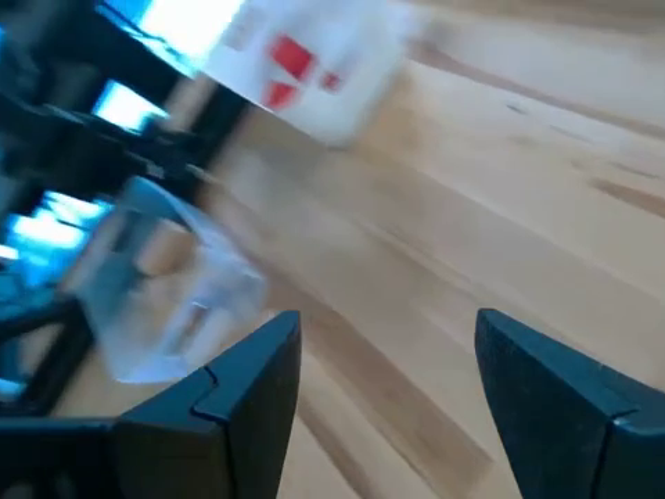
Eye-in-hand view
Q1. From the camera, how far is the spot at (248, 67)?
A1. 51.3 cm.

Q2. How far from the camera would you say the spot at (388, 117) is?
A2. Around 41.6 cm.

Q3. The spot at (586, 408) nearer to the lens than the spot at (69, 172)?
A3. Yes.

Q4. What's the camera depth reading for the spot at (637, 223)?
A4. About 26.5 cm from the camera.

